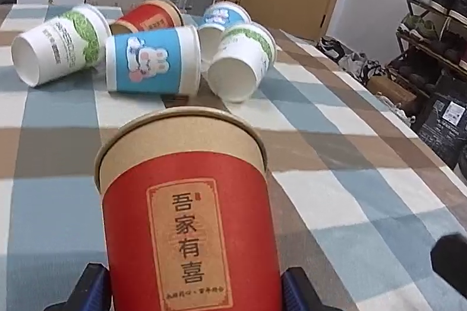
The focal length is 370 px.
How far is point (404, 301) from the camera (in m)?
0.211
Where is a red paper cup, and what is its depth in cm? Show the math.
Position in the image: (182, 176)
Opposite edges: (108, 256), (274, 236)
Apparent span = √((274 − 108)² + (256 − 236)²) = 167 px
Real span ≈ 5.4 cm
Depth = focal length × real span / apparent span = 370 × 5.4 / 167 = 12.0 cm
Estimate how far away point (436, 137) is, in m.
1.323
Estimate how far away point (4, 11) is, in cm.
52.5
